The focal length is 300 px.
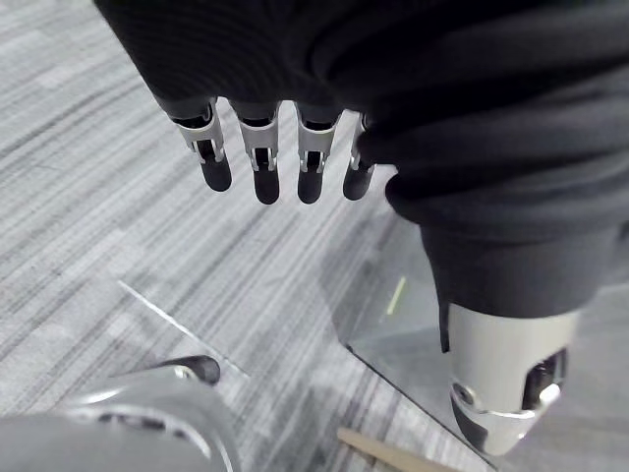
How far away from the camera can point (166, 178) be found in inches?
24.88

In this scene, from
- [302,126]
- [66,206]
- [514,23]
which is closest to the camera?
[514,23]

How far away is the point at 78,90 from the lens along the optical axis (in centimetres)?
63.0

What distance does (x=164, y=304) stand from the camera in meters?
0.545

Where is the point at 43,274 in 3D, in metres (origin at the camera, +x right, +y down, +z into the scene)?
(-0.470, 0.048, 0.499)

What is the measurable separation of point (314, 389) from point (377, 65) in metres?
0.618

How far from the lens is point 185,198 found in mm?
631

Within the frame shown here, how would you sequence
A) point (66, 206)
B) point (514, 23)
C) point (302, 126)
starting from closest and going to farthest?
point (514, 23)
point (302, 126)
point (66, 206)

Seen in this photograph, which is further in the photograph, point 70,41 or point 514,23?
point 70,41

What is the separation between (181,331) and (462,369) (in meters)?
0.567

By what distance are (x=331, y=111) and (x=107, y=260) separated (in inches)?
23.26

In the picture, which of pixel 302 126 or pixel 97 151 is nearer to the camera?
pixel 302 126

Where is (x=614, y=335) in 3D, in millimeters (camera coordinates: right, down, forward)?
(269, 82, 269)

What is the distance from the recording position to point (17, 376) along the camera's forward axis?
1.441ft

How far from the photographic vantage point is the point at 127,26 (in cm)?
5.4

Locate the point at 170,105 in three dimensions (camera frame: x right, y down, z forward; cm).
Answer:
(-4.7, -4.4, 9.3)

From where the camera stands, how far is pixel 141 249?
56.6 centimetres

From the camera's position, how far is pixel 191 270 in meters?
0.583

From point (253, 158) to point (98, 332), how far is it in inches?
20.16

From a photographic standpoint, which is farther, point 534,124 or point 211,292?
point 211,292

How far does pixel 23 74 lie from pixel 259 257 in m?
0.617

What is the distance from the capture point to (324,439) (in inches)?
21.85

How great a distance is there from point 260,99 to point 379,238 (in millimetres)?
718
